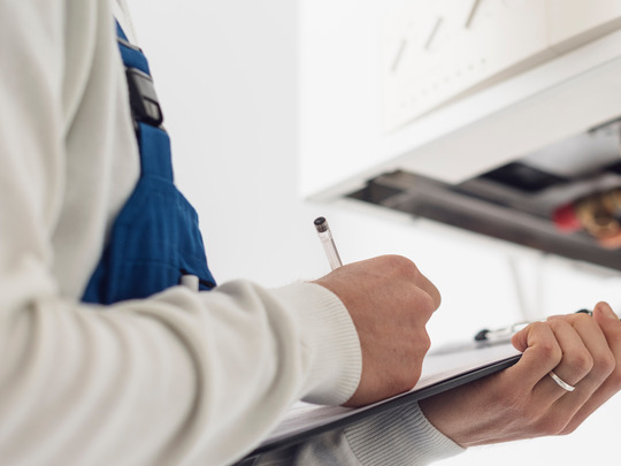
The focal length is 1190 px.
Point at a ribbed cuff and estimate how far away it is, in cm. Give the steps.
Position in the image: (398, 447)
Endpoints: (352, 449), (462, 448)
Size in the image = √((462 - 352)² + (449 - 448)²) = 110 px
Physical size ≈ 8.8 cm
Distance = focal length × physical size / size in the image = 1190 × 8.8 / 110 = 95.2 cm
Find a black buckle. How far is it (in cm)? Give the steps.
Position in the image: (143, 98)
Endpoints: (132, 68), (153, 125)
Size in the image = √((153 - 132)² + (125 - 68)²) = 61 px
Physical size ≈ 4.4 cm
Distance = focal length × physical size / size in the image = 1190 × 4.4 / 61 = 85.8 cm
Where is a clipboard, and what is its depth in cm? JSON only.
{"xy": [429, 383], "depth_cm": 80.9}
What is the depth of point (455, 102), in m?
1.239
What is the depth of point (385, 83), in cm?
132.4
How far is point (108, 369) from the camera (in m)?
0.670
